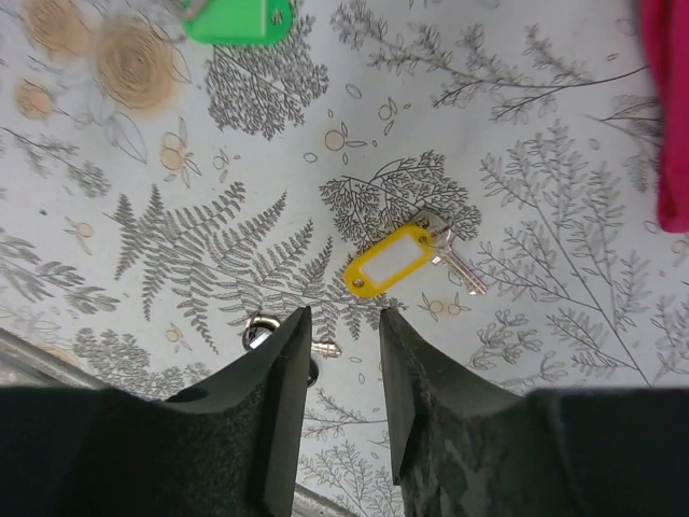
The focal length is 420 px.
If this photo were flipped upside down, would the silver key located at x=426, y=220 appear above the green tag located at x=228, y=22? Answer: Yes
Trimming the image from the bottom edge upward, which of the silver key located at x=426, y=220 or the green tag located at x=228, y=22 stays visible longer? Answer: The green tag
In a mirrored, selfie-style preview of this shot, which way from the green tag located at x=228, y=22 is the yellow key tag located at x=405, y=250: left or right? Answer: Left
